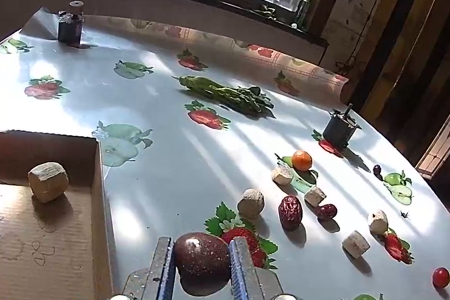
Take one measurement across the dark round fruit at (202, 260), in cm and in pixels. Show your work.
Physical size ~ 2.6 cm
Edges: (196, 231), (210, 294)
Size in the image = sqrt((210 - 196)**2 + (294 - 231)**2) = 65 px
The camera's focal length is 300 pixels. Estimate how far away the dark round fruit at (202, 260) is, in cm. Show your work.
Distance from the camera = focal length * physical size / size in the image = 300 * 2.6 / 65 = 12.0 cm
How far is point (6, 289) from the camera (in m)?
0.170
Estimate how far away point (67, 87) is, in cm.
42.1
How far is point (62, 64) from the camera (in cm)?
48.5
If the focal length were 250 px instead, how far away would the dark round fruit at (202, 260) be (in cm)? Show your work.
Distance from the camera = focal length * physical size / size in the image = 250 * 2.6 / 65 = 10.0 cm
